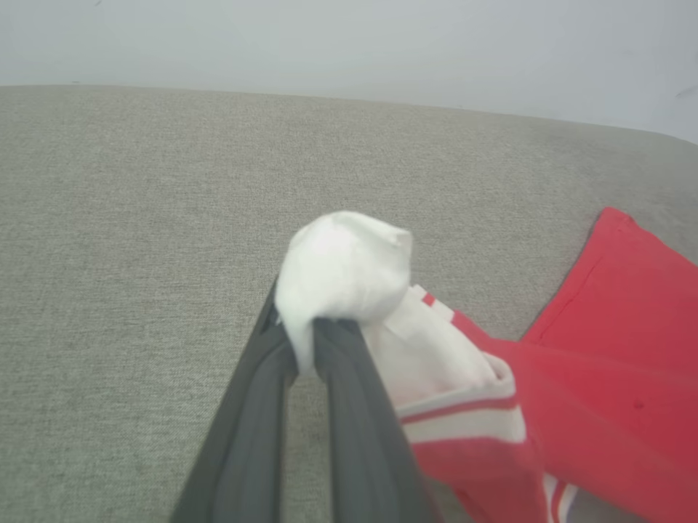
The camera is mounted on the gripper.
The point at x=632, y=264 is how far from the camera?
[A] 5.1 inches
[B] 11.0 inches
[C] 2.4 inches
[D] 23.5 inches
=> B
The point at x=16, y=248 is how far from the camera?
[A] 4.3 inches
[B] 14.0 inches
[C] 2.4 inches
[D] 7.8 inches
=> D
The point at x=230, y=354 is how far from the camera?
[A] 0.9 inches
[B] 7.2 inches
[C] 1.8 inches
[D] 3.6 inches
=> B
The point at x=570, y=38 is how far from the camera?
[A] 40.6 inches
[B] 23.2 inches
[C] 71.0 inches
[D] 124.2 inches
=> B
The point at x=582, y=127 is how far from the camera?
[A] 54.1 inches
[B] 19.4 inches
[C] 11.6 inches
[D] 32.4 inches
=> B
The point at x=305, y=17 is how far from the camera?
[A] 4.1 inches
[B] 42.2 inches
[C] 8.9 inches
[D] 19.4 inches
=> D
